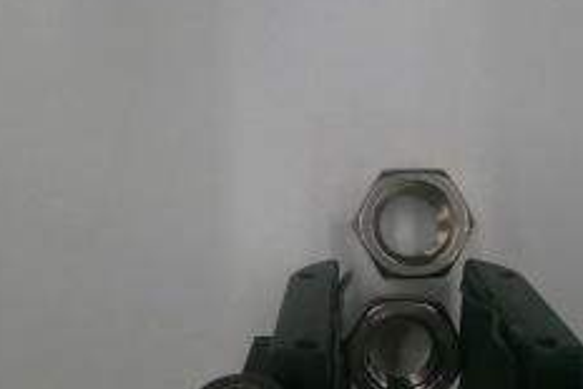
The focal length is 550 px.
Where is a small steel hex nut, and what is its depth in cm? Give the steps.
Pixel: (423, 184)
Edge pixels: (355, 223), (471, 223)
Size in pixels = 471 - 355 = 116 px
Actual size ~ 2.1 cm
Distance = focal length * actual size / size in pixels = 550 * 2.1 / 116 = 10.0 cm
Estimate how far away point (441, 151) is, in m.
0.113
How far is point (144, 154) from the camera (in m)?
0.113
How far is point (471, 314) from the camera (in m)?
0.089
